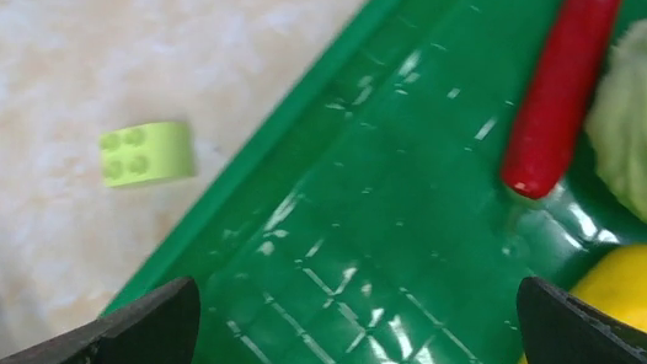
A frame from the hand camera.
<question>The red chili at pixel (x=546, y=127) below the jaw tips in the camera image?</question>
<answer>No.</answer>
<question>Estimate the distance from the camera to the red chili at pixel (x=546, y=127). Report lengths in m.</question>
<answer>Approximately 0.248 m.</answer>
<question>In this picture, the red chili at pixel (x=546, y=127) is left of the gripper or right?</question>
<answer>Right.</answer>
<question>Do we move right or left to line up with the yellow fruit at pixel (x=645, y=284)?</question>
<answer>Right.</answer>
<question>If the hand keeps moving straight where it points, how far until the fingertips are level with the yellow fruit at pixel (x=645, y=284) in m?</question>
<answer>Approximately 0.037 m.</answer>
